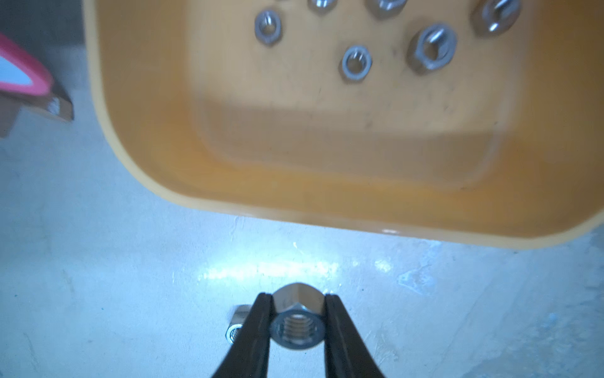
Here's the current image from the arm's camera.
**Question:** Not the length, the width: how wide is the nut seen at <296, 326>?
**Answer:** Roughly 1.8 cm.

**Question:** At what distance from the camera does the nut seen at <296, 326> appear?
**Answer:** Roughly 8.5 cm.

